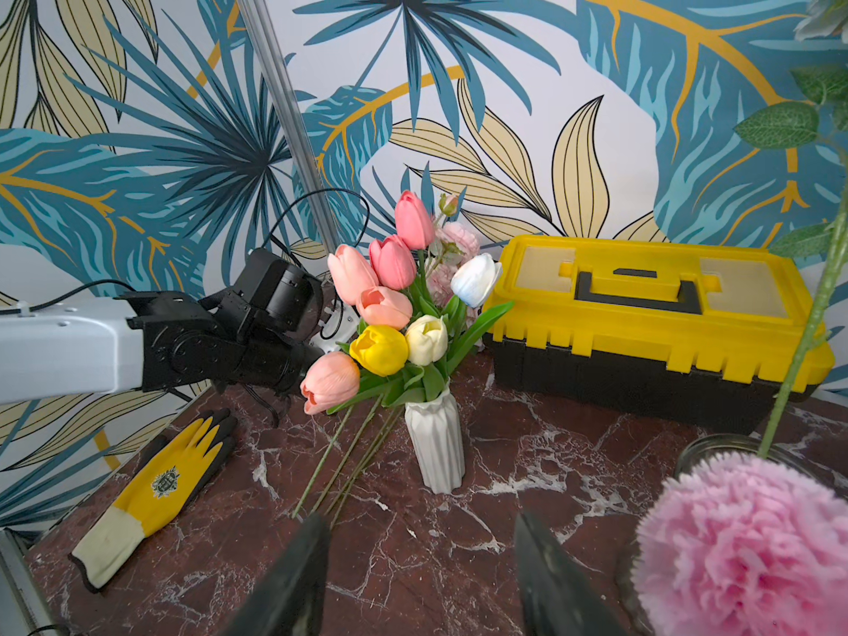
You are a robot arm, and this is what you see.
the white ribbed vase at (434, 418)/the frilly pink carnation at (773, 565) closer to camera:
frilly pink carnation
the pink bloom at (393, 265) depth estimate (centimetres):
30.0
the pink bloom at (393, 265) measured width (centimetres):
3.3
